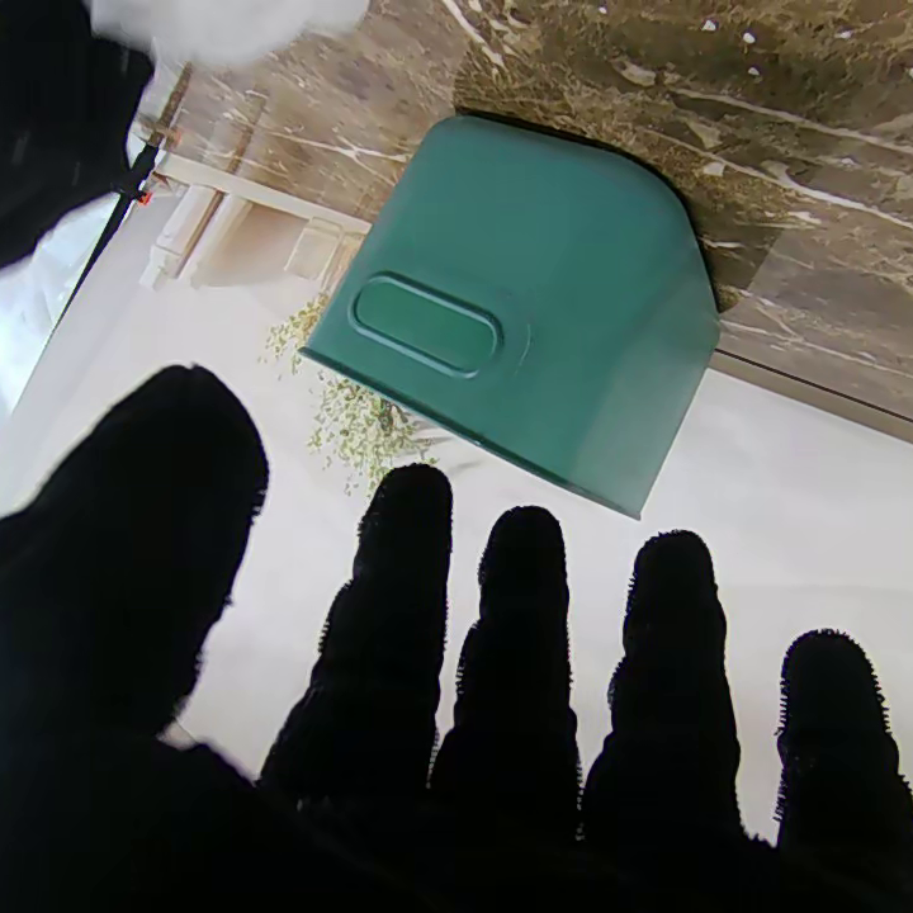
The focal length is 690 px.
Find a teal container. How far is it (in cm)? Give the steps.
Position in the image: (520, 318)
Edges: (467, 439), (611, 152)
Apparent span = √((611 − 467)² + (439 − 152)²) = 321 px
Actual span ≈ 14.3 cm
Distance = focal length × actual span / apparent span = 690 × 14.3 / 321 = 30.7 cm
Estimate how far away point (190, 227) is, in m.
1.044
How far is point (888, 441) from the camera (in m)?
0.557
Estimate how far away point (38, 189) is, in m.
0.186
